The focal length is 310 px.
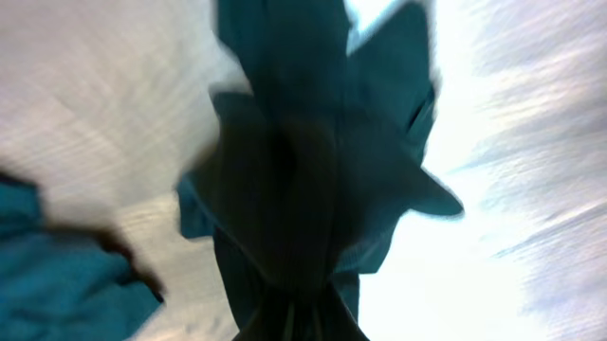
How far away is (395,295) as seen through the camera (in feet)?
1.174

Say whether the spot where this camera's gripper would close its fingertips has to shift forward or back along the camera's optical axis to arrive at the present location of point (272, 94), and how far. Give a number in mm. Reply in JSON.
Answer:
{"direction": "forward", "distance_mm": 189}

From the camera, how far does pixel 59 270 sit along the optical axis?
0.980ft

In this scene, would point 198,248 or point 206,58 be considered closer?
point 206,58

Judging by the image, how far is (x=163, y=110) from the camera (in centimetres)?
29.5

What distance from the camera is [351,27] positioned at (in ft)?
0.885

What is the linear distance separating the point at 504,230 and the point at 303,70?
0.893ft

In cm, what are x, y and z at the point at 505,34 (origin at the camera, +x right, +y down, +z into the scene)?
(17.8, -12.2, 27.2)

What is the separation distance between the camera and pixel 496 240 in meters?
0.335

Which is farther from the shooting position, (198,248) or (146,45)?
(198,248)

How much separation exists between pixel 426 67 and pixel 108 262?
36.5 cm

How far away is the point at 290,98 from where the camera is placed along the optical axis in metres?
0.284

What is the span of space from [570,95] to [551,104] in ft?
0.058

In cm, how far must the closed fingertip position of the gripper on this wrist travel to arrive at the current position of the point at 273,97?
21.7

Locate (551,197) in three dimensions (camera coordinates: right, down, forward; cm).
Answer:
(25.8, 2.7, 31.9)

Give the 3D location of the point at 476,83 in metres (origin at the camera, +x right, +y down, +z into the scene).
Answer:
(0.160, -0.082, 0.285)

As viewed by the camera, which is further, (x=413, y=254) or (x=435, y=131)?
(x=413, y=254)

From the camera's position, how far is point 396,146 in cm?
29.0

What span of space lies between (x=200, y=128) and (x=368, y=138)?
0.528ft

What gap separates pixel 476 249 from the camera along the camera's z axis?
1.109ft

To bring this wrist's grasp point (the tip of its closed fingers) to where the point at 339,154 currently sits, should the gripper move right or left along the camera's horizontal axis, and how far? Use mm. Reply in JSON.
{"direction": "right", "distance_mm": 30}

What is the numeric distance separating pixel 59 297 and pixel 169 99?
0.244 m

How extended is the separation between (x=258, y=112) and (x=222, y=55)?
6.0 centimetres

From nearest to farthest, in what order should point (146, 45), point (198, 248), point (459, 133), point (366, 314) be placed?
point (146, 45) → point (459, 133) → point (198, 248) → point (366, 314)

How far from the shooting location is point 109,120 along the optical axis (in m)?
0.298

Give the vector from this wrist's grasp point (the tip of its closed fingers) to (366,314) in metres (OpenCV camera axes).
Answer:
(0.074, 0.138, 0.271)

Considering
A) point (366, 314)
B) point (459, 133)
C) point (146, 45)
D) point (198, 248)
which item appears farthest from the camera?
point (366, 314)
